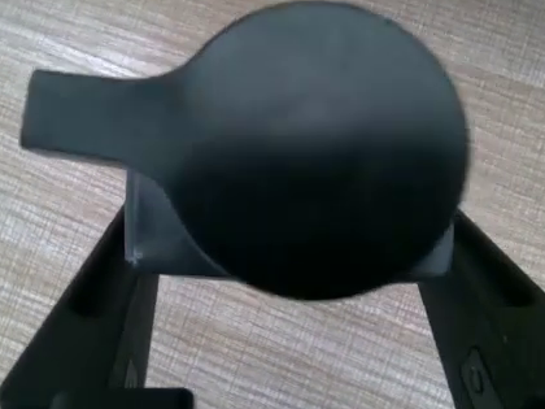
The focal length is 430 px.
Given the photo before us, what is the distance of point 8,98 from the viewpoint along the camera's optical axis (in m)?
0.177

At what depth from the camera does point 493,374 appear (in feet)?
0.260

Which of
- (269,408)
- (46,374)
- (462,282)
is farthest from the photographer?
(269,408)

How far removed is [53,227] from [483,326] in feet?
0.534

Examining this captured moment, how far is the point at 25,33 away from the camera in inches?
7.05

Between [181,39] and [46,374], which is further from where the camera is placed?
[181,39]

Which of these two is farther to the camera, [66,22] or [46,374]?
[66,22]

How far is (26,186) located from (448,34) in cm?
19.2

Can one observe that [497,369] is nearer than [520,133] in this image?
Yes

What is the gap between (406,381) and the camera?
17.2 centimetres

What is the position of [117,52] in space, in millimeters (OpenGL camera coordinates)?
(-68, 67, -180)

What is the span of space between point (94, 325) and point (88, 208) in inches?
4.39

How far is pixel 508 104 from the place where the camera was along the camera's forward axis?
181 millimetres

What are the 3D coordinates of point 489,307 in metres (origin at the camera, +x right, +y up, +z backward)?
(0.042, -0.020, -0.083)

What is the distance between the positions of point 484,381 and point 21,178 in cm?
18.1

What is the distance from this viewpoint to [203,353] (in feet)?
0.562

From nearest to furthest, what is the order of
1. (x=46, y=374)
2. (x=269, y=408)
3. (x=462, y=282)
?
(x=46, y=374), (x=462, y=282), (x=269, y=408)

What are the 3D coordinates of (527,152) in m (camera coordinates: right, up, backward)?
(0.105, 0.021, -0.180)

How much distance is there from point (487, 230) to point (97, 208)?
162 mm

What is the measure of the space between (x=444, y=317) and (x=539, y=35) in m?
0.147

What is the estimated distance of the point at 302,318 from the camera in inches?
6.82

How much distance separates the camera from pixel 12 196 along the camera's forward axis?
174 millimetres

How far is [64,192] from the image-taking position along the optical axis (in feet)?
0.574
